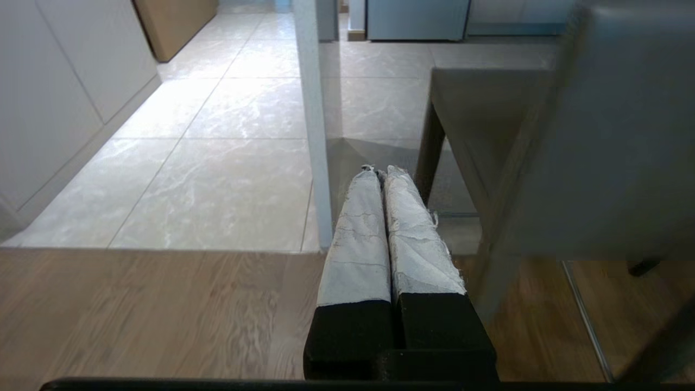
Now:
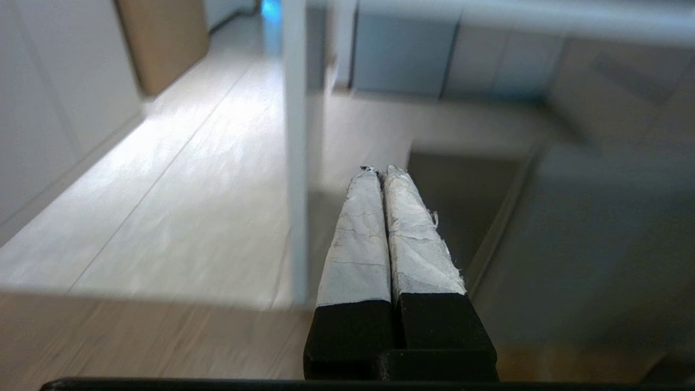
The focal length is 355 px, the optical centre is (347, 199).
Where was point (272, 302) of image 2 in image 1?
[302, 246]
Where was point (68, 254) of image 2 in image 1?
[103, 213]
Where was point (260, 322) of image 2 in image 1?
[291, 267]
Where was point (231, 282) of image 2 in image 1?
[259, 231]
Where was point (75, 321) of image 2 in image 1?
[116, 273]
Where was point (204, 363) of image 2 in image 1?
[240, 306]
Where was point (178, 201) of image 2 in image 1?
[201, 157]
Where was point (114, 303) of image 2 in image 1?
[151, 256]
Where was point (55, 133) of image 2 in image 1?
[76, 98]
